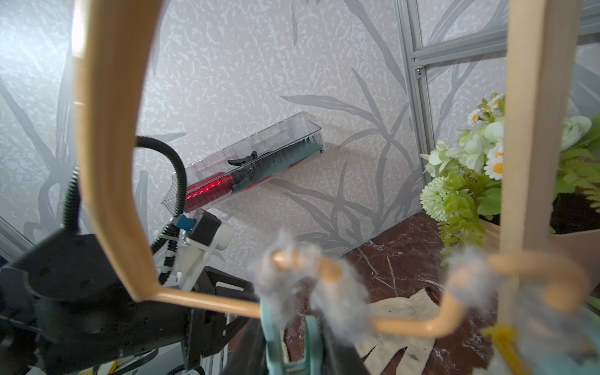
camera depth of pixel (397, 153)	62.5 centimeters.
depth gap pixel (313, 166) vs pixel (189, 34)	15.9 centimeters.
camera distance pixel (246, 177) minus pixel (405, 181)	-21.7 centimeters.
